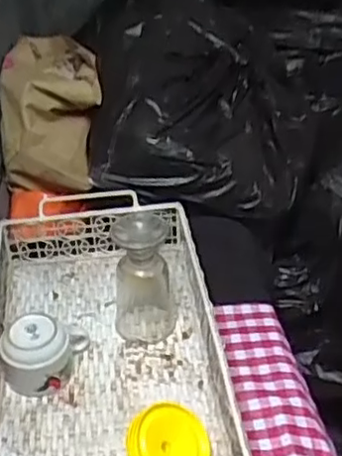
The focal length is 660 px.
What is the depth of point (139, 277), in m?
0.728
